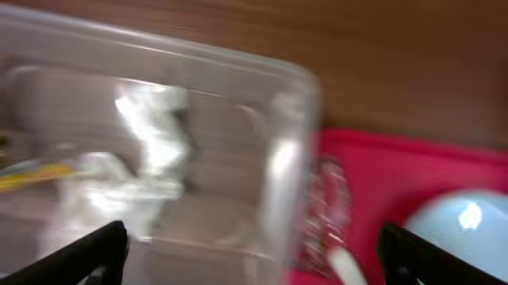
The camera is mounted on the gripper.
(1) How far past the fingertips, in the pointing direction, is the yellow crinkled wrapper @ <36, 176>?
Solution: It's 146 millimeters.
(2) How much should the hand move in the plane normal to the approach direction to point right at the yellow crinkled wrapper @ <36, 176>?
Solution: Move 221 millimeters left and 71 millimeters down.
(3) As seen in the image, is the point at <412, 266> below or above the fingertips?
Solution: The point at <412, 266> appears below the fingertips in the image.
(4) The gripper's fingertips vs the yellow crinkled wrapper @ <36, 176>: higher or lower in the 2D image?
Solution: In the 2D image, the gripper's fingertips appear lower than the yellow crinkled wrapper @ <36, 176>.
